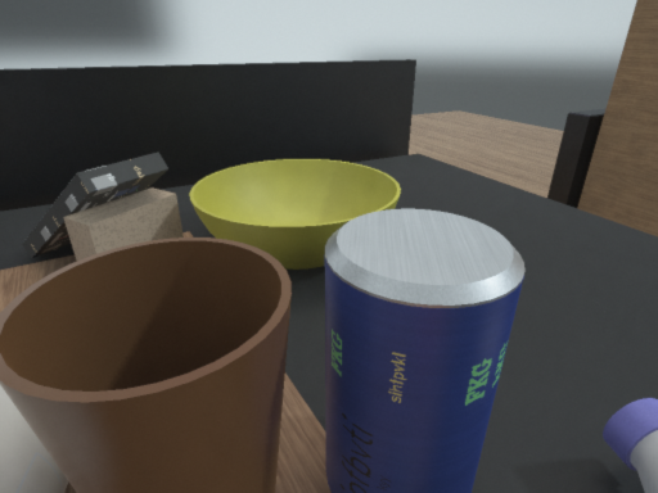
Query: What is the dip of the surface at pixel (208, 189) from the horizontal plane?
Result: Around 73 deg
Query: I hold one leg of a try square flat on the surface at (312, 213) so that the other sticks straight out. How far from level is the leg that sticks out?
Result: Around 52 deg
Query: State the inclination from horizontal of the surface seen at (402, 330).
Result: Around 90 deg
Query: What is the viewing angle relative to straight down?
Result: Around 63 deg
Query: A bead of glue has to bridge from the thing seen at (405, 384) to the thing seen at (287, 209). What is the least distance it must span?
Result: Around 12 cm
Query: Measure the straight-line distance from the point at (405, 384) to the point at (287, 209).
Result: Around 34 cm
